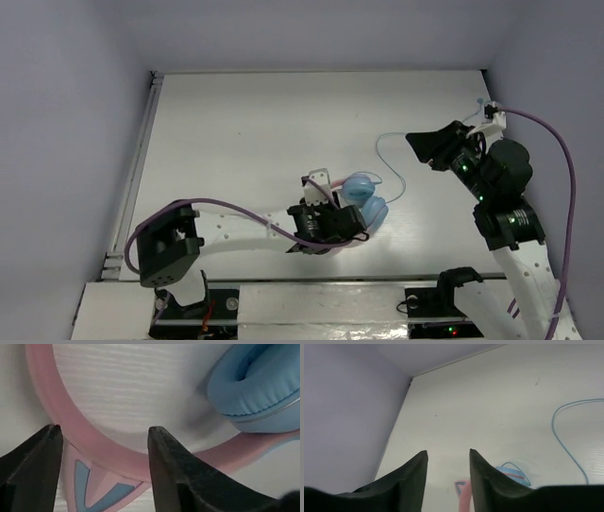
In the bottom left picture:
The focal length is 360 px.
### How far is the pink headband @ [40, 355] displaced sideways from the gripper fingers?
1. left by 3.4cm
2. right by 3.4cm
1.

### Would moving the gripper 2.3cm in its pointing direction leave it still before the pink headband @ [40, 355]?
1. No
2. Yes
2.

